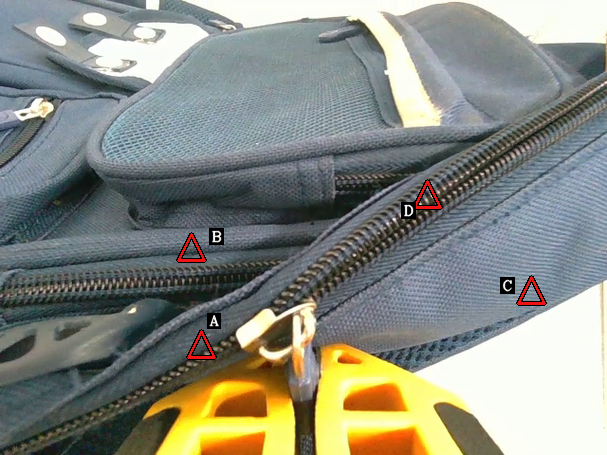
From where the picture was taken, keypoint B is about 9.9 cm away.
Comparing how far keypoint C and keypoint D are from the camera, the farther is keypoint C.
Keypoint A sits 7.0 cm from the camera.
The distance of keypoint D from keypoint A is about 5.5 cm.
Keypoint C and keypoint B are 9.3 cm apart.
